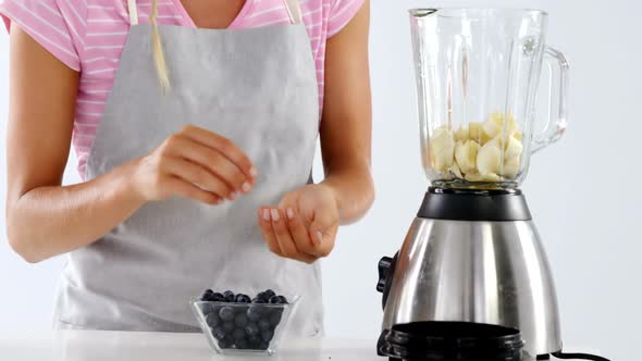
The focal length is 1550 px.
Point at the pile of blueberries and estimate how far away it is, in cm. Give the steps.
Position in the image: (243, 319)
Endpoints: (204, 315), (280, 321)
Size in the image = √((280 - 204)² + (321 - 315)²) = 76 px
Actual size ≈ 8.4 cm
Distance = focal length × actual size / size in the image = 1550 × 8.4 / 76 = 171.3 cm
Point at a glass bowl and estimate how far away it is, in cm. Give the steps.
Position in the image: (244, 325)
Endpoints: (198, 323), (288, 324)
Size in the image = √((288 - 198)² + (324 - 323)²) = 90 px
Actual size ≈ 10.0 cm
Distance = focal length × actual size / size in the image = 1550 × 10.0 / 90 = 172.2 cm
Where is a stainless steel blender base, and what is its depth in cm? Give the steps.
Position in the image: (476, 278)
Endpoints: (397, 261), (556, 298)
Size in the image = √((556 - 397)² + (298 - 261)²) = 163 px
Actual size ≈ 17.8 cm
Distance = focal length × actual size / size in the image = 1550 × 17.8 / 163 = 169.3 cm
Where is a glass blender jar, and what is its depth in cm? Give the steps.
Position in the image: (484, 94)
Endpoints: (482, 9), (484, 187)
Size in the image = √((484 - 482)² + (187 - 9)²) = 178 px
Actual size ≈ 20.5 cm
Distance = focal length × actual size / size in the image = 1550 × 20.5 / 178 = 178.5 cm
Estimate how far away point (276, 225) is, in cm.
180.0
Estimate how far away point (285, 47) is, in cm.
207.1
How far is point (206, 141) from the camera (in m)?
1.732
